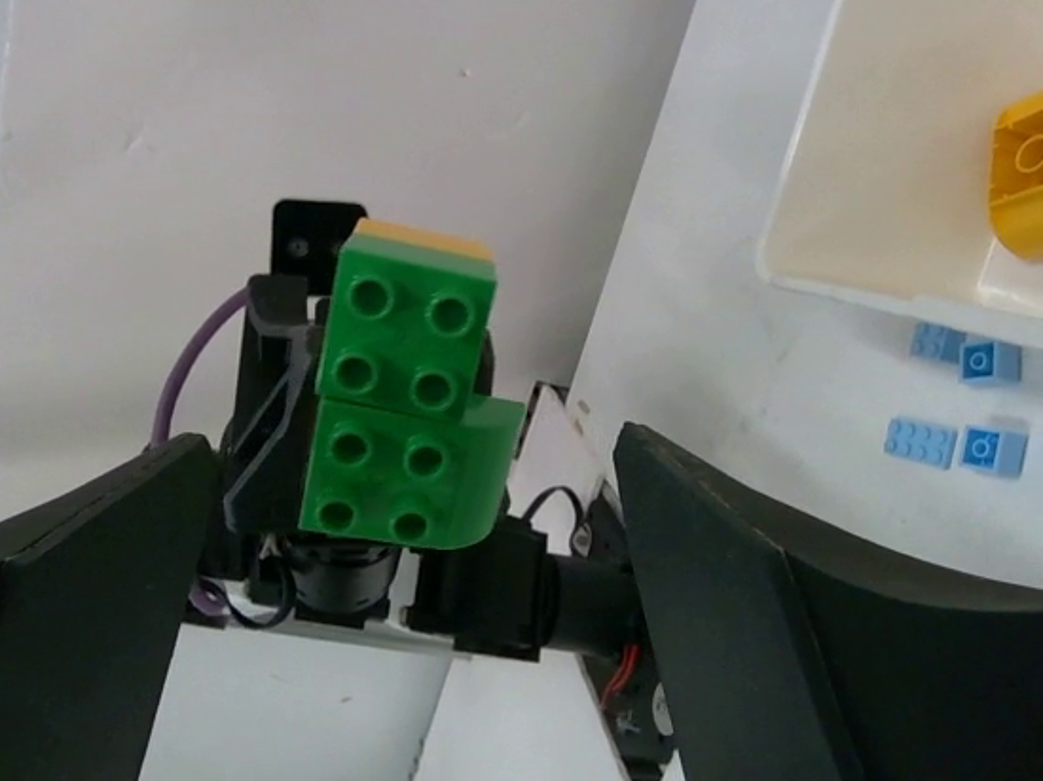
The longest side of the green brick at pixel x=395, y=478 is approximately 4.2 centimeters.
